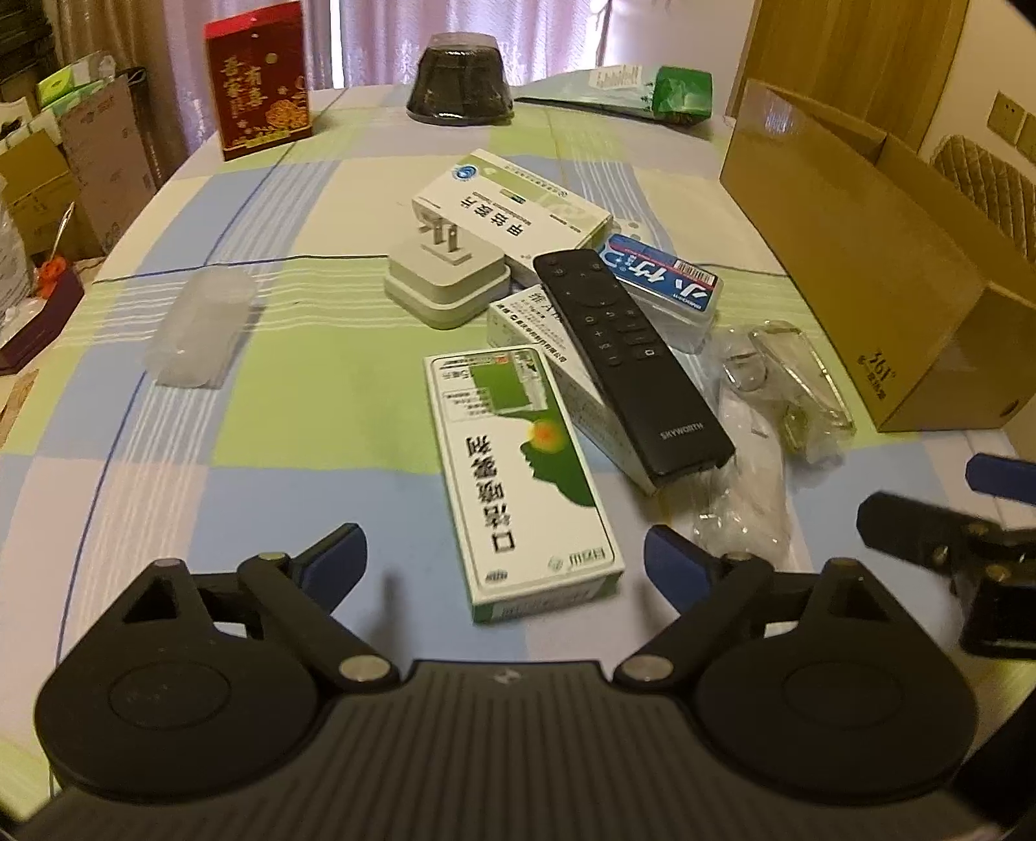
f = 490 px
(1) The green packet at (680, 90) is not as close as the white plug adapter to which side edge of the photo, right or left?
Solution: left
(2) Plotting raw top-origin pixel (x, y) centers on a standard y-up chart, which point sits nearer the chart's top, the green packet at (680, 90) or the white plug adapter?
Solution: the white plug adapter
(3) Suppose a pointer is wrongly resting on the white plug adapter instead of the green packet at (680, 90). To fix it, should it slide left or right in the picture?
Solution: right
